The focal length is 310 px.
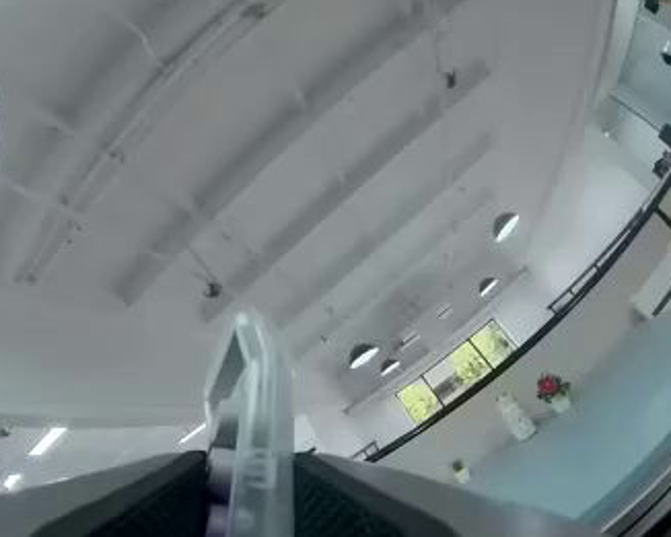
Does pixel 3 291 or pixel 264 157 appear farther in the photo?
pixel 264 157

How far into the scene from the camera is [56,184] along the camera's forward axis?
1.533 meters

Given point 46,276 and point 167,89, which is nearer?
point 167,89

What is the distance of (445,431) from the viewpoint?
3.816 ft

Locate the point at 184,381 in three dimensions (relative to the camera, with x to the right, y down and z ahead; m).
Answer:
(-1.607, 1.239, 2.958)

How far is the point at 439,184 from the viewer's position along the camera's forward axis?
5045 millimetres

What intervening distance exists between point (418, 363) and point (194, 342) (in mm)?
5044

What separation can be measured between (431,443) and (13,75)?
280.7cm

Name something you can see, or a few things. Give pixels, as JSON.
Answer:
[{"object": "calculator", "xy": [245, 531]}]

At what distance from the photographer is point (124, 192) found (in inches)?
81.56

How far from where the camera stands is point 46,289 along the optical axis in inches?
77.43

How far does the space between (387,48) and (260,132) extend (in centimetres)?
152.9

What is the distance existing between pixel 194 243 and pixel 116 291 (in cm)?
99.1

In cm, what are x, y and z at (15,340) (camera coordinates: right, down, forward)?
(-229.4, 49.8, 146.6)

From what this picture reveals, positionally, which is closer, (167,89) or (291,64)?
(167,89)

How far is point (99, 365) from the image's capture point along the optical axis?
2.104m

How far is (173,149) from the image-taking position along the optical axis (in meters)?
2.169

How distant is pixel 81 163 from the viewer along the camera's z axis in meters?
1.583
